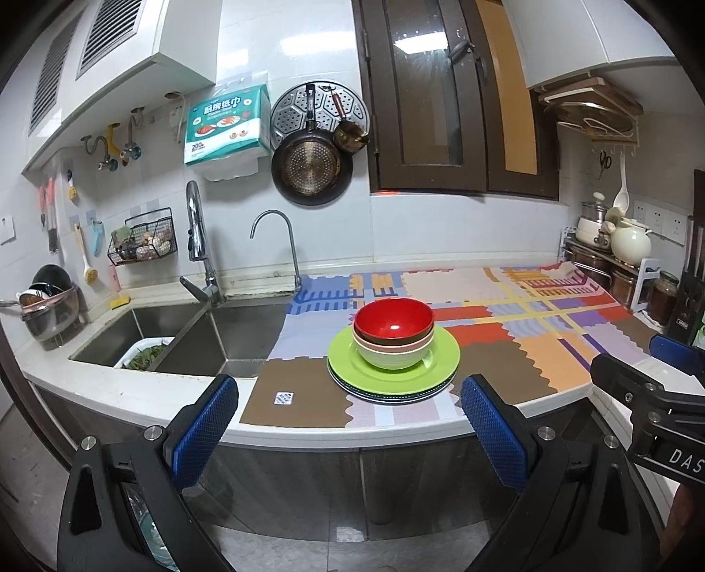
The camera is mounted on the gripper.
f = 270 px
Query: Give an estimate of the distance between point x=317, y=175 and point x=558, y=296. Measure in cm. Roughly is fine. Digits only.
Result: 73
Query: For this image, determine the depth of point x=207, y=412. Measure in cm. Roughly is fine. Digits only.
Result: 8
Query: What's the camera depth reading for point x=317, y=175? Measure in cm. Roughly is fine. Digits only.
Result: 65
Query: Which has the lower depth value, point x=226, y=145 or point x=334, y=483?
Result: point x=334, y=483
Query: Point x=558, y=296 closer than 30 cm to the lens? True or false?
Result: False
